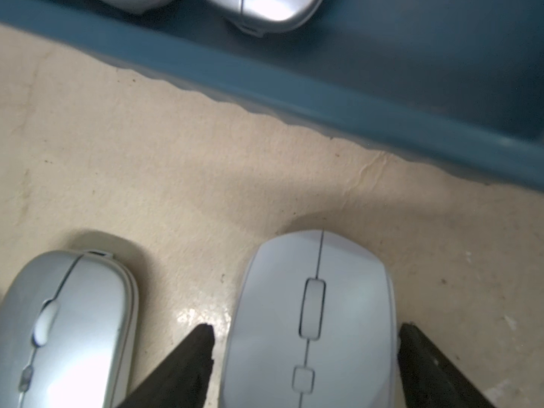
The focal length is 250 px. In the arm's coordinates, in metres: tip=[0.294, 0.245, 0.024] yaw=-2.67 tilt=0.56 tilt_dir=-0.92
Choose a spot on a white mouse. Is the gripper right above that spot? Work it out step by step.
White mouse: pixel (309, 366)
Going straight down, the gripper lands at: (308, 342)
Error right in the image ~ 0.002 m
Error up in the image ~ -0.001 m
Image right, in the arm's axes = (cos(yaw), sin(yaw)) = (cos(-2.67), sin(-2.67)) = (-0.891, -0.454)
Image up, in the arm's axes = (-sin(yaw), cos(yaw)) = (0.454, -0.891)
Move = error right * image right + error up * image up = 0.002 * (-0.891, -0.454) + (-0.001) * (0.454, -0.891) = (-0.002, 0.000) m
New position = tip + move = (0.294, 0.245) + (-0.002, 0.000) = (0.292, 0.245) m
Distance to move = sqrt((-0.002)**2 + 0.000**2) = 0.002 m
Lined up (within 0.02 m)? 0.002 < 0.02, so yes
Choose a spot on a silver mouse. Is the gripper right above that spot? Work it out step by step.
Silver mouse: pixel (58, 353)
Going straight down, the gripper lands at: (308, 342)
Error right in the image ~ -0.095 m
Error up in the image ~ -0.006 m
Image right, in the arm's axes = (cos(yaw), sin(yaw)) = (cos(-2.67), sin(-2.67)) = (-0.891, -0.454)
Image up, in the arm's axes = (-sin(yaw), cos(yaw)) = (0.454, -0.891)
Move = error right * image right + error up * image up = -0.095 * (-0.891, -0.454) + (-0.006) * (0.454, -0.891) = (0.082, 0.048) m
New position = tip + move = (0.294, 0.245) + (0.082, 0.048) = (0.376, 0.293) m
Distance to move = sqrt(0.082**2 + 0.048**2) = 0.095 m
Lined up (within 0.02 m)? 0.095 >= 0.02, so no
